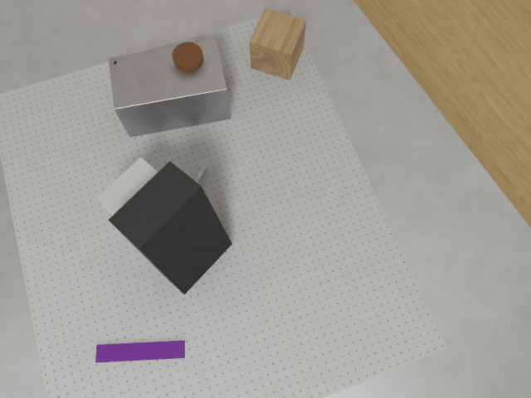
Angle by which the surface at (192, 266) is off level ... 79°
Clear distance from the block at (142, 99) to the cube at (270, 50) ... 4.1cm
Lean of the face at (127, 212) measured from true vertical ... 79°
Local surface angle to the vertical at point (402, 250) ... 87°
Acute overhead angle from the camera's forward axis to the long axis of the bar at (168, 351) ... 89°
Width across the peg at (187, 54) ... 3.8cm
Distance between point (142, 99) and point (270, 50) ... 18.0cm
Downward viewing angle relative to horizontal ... 70°
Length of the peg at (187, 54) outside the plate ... 1.1cm
